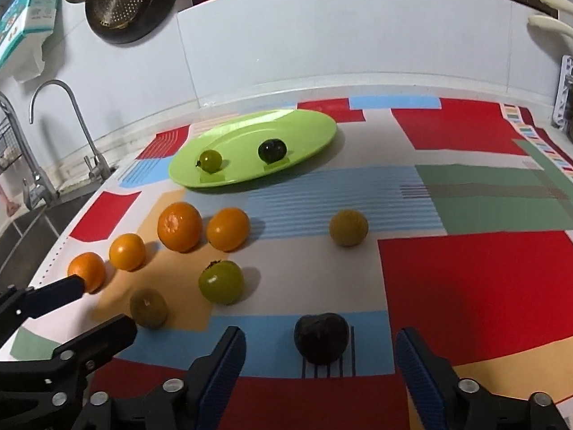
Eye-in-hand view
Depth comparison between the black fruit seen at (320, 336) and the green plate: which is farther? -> green plate
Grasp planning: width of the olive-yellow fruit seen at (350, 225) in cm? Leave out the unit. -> 2.7
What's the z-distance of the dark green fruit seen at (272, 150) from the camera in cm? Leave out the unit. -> 27.1
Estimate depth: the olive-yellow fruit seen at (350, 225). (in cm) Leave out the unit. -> 18.2
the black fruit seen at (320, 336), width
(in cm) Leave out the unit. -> 2.7
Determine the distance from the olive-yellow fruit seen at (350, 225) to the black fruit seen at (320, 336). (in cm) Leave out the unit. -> 8.3
